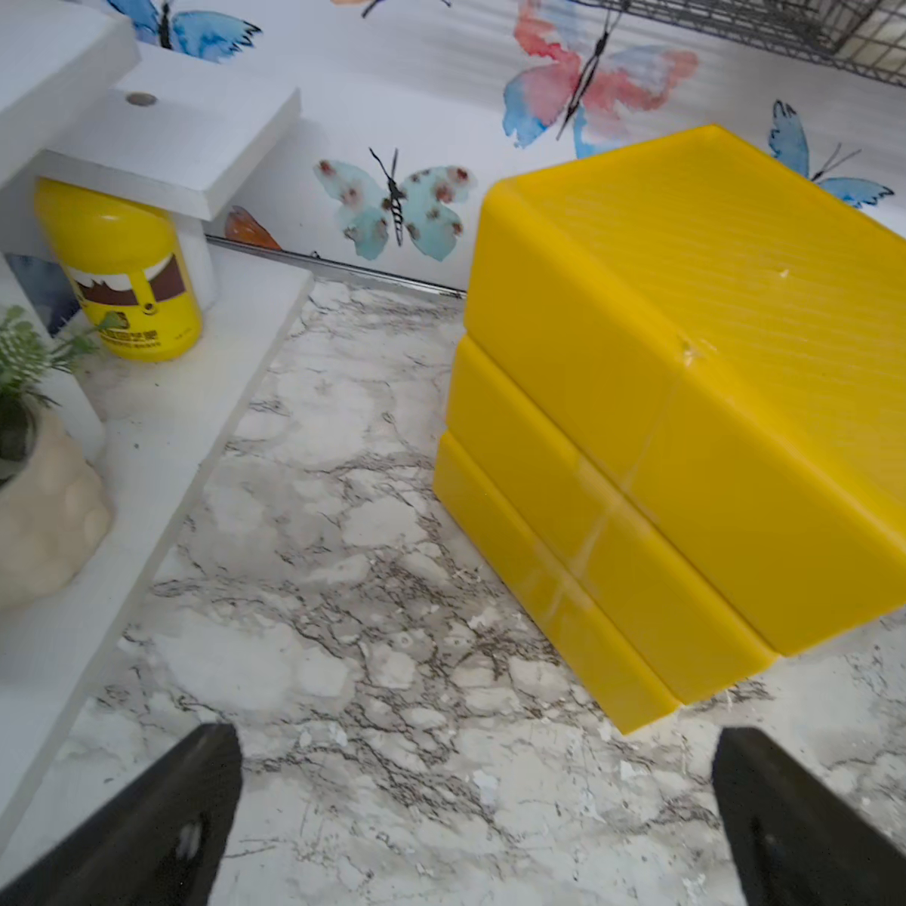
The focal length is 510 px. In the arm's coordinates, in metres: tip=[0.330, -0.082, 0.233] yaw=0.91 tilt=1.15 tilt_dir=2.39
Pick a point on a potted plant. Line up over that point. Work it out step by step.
Potted plant: at (2, 519)
Where the gripper would land: (396, 844)
Gap right in the image ≈ -0.205 m
Gap up in the image ≈ 0.114 m
Image right, in the arm's axes = (cos(yaw), sin(yaw)) = (cos(0.91), sin(0.91)) = (0.614, 0.790)
Image up, in the arm's axes = (-sin(yaw), cos(yaw)) = (-0.790, 0.614)
Move = gap right × image right + gap up × image up = -0.205 × (0.614, 0.790) + 0.114 × (-0.790, 0.614) = (-0.216, -0.092) m
New position = tip + move = (0.330, -0.082) + (-0.216, -0.092) = (0.114, -0.174) m
Distance to move = √((-0.216)² + (-0.092)²) = 0.235 m
Lined up before the move (within 0.02 m)? 0.235 ≥ 0.02, so no
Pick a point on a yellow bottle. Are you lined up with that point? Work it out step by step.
Yellow bottle: at (119, 266)
Where the gripper would land: (396, 844)
Gap right in the image ≈ -0.215 m
Gap up in the image ≈ 0.284 m
Image right, in the arm's axes = (cos(yaw), sin(yaw)) = (cos(0.91), sin(0.91)) = (0.614, 0.790)
Image up, in the arm's axes = (-sin(yaw), cos(yaw)) = (-0.790, 0.614)
Move = gap right × image right + gap up × image up = -0.215 × (0.614, 0.790) + 0.284 × (-0.790, 0.614) = (-0.356, 0.005) m
New position = tip + move = (0.330, -0.082) + (-0.356, 0.005) = (-0.026, -0.077) m
Distance to move = √((-0.356)² + 0.005²) = 0.356 m
Lined up (within 0.02 m)? 0.356 ≥ 0.02, so no
